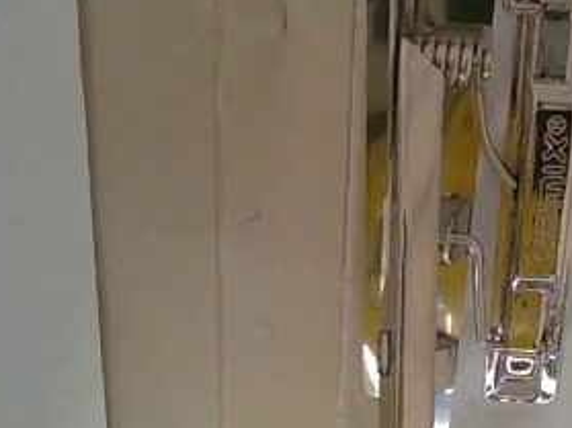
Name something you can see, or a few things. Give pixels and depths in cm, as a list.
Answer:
- bare spine strip (220, 127): 11.6 cm
- metal clip (544, 170): 10.3 cm

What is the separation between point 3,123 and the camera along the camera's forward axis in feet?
0.41

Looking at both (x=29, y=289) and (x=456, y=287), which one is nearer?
(x=456, y=287)

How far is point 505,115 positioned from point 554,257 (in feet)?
0.07

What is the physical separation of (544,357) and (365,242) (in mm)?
31

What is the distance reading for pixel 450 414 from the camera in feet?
0.40

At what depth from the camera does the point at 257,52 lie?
11.2 centimetres

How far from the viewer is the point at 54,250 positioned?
0.13 metres

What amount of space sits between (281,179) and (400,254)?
2.2 centimetres

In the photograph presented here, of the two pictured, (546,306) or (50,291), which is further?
(50,291)

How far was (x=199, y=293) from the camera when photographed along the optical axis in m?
0.13

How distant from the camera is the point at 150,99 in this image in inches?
4.65

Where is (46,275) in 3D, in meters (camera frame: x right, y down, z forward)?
(-0.037, 0.010, 0.132)

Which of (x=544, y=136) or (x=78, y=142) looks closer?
(x=544, y=136)

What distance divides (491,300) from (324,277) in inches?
0.96

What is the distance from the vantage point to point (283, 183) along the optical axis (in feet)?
0.38

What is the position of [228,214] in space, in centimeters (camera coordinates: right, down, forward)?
(-0.8, 0.0, 12.0)

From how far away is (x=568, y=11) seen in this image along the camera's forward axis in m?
0.10
